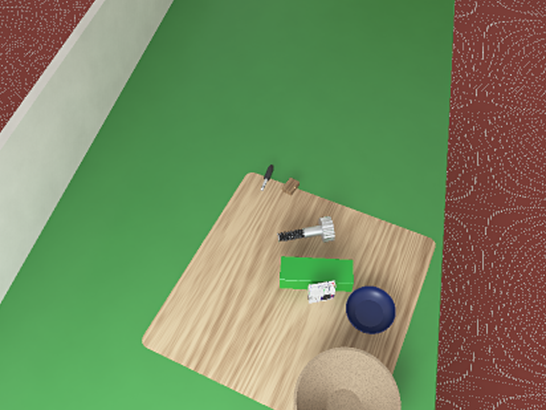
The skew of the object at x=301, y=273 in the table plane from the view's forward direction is 81°.
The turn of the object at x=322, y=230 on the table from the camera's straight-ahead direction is 85°.
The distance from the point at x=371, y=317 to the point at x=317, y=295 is 103 millimetres.
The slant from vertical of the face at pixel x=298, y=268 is 90°.
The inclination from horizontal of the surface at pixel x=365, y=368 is 47°.
